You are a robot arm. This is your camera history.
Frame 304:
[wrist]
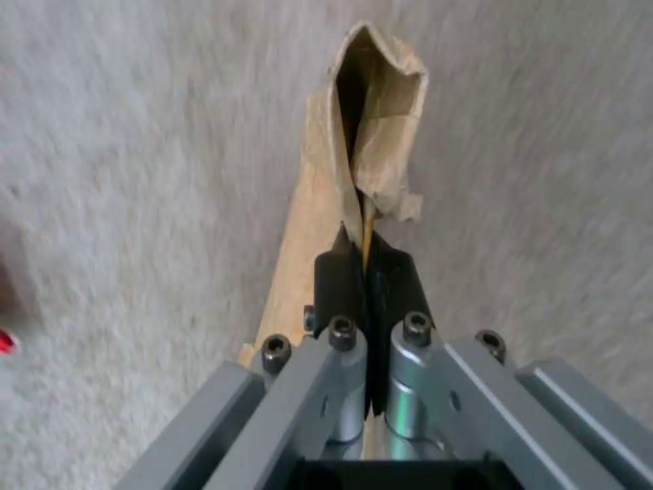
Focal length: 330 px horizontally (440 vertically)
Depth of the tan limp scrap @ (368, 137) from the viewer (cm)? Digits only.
12.6
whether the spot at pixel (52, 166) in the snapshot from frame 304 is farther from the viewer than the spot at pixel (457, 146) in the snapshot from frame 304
yep
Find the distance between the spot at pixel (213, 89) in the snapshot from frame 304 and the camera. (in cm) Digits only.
17.3
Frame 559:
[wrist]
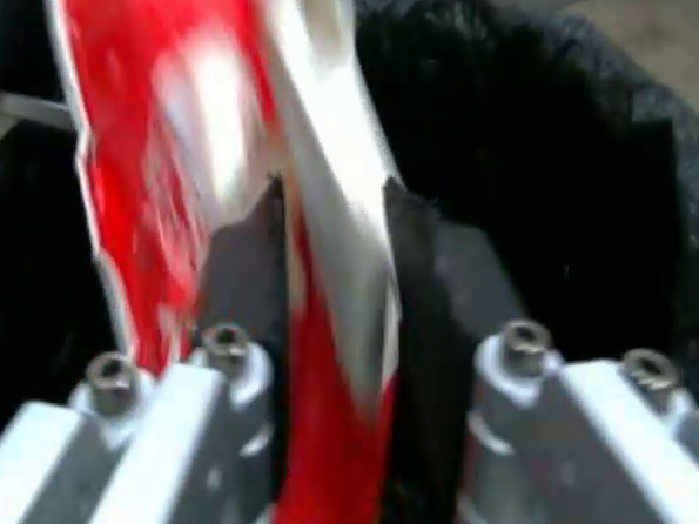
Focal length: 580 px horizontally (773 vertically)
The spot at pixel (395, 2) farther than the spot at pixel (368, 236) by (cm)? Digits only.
10.7
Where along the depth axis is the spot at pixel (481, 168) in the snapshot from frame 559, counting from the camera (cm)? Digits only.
22.4
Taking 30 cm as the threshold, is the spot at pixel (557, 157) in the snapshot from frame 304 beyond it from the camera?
nope
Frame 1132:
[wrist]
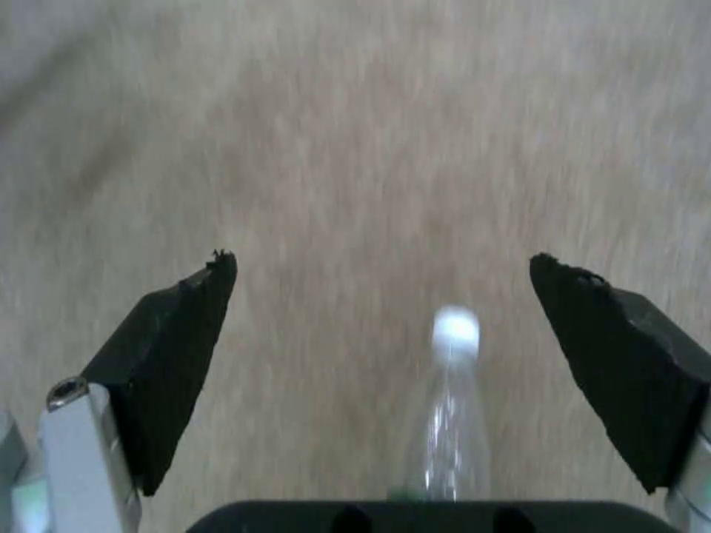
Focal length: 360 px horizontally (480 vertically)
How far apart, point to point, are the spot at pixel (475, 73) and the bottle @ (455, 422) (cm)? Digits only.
25.1
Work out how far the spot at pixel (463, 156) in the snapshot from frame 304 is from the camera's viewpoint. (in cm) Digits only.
15.6
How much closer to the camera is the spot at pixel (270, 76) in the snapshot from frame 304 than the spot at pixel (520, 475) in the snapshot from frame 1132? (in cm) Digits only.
7.5
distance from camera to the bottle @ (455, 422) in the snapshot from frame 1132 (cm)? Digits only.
25.4
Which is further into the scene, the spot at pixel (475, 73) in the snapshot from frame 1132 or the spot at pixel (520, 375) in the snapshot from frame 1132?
spot at pixel (475, 73) in the snapshot from frame 1132
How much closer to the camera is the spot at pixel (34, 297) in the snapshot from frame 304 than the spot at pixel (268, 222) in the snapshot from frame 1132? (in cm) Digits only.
10.5
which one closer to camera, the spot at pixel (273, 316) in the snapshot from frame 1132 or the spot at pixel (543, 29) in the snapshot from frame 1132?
spot at pixel (273, 316) in the snapshot from frame 1132
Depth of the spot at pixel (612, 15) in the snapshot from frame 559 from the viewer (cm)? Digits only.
95.7
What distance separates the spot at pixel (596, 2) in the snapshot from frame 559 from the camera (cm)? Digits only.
97.3
